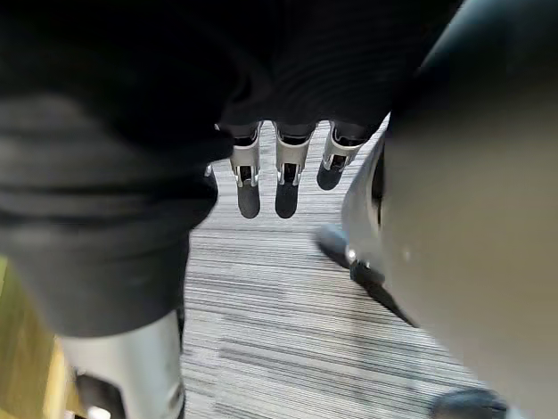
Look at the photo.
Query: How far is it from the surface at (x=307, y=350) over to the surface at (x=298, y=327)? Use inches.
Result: 1.9 inches
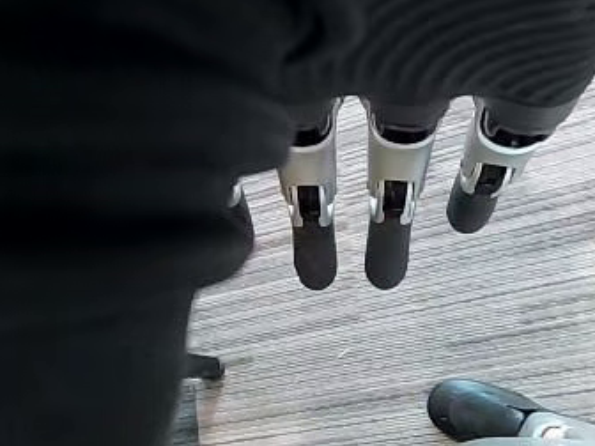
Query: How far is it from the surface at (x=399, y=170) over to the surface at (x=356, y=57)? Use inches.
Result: 2.3 inches
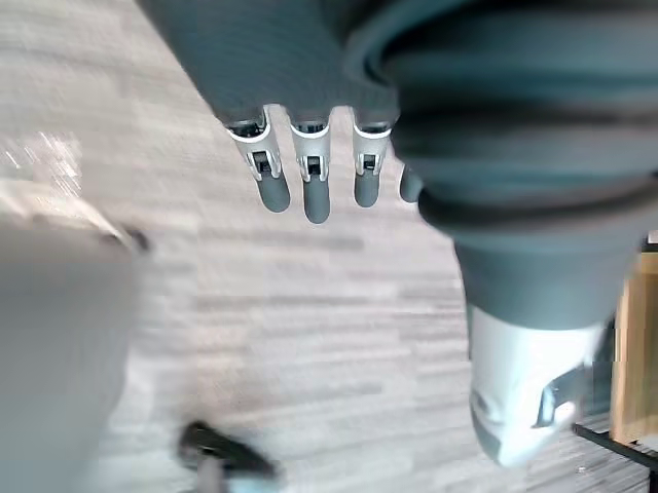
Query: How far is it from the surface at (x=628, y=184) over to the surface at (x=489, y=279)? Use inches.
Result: 1.1 inches
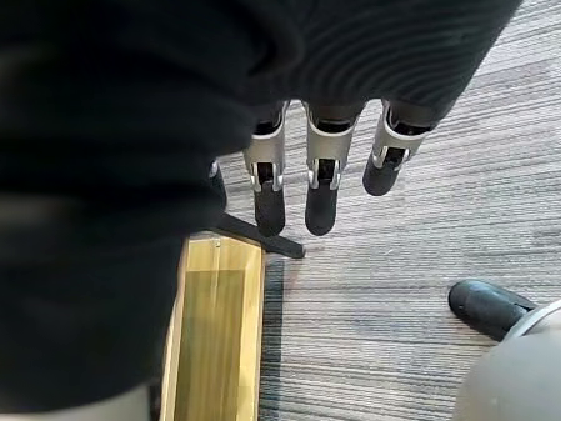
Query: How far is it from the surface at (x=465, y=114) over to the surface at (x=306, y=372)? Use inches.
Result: 19.0 inches
